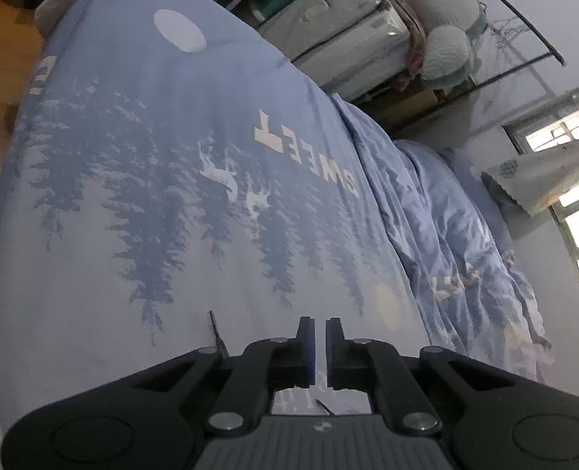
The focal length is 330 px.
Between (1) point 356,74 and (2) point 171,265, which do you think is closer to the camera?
(2) point 171,265

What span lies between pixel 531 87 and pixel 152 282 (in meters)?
1.77

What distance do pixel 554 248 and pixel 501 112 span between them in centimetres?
69.6

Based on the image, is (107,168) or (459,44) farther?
(459,44)

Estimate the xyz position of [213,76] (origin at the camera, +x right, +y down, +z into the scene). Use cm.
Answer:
(-10.2, -20.5, 38.2)

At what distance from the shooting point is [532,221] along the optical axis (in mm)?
1135

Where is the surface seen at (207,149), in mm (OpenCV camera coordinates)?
(-83, -86, 317)

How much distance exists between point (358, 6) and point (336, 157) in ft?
2.16

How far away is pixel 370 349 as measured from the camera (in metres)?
0.10

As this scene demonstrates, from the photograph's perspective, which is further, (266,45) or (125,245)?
(266,45)

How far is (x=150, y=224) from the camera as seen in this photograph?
0.23 m

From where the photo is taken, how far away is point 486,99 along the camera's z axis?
4.307 ft

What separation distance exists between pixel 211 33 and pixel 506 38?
1.57 metres

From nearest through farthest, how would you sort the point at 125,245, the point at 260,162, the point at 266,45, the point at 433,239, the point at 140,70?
the point at 125,245 < the point at 140,70 < the point at 260,162 < the point at 266,45 < the point at 433,239

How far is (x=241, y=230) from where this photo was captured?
1.013 ft

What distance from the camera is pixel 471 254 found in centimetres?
90.7

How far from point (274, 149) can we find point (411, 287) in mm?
404

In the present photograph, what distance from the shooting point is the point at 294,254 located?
36.3 cm

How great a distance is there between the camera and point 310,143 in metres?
0.54

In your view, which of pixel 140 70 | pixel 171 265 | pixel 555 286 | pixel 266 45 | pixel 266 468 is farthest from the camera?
pixel 555 286

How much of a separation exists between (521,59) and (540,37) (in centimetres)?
16.6

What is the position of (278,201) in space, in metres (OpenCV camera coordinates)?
(-0.013, -0.039, 0.383)

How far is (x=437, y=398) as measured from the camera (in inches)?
2.80
